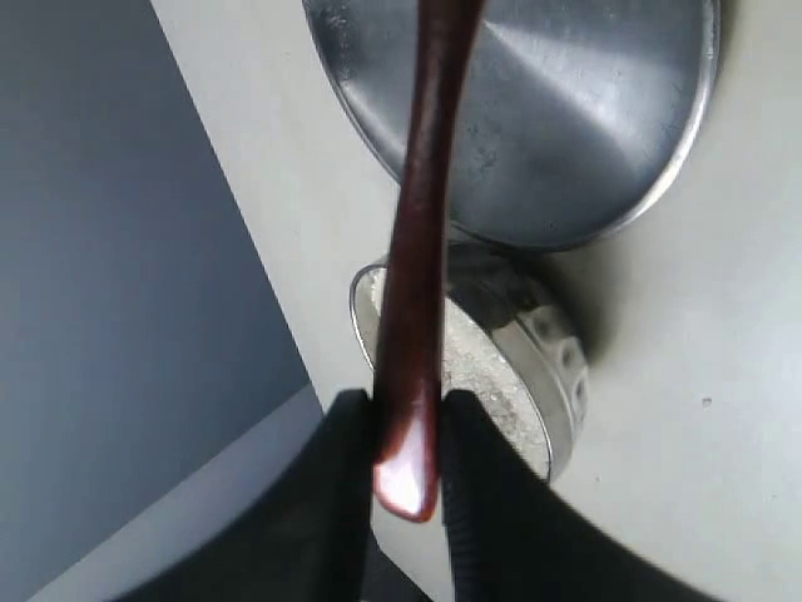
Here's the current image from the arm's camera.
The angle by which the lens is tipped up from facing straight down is 64 deg.
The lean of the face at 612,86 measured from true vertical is 87 deg.
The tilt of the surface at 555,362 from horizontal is 73 deg.
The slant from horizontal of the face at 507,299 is 73 deg.
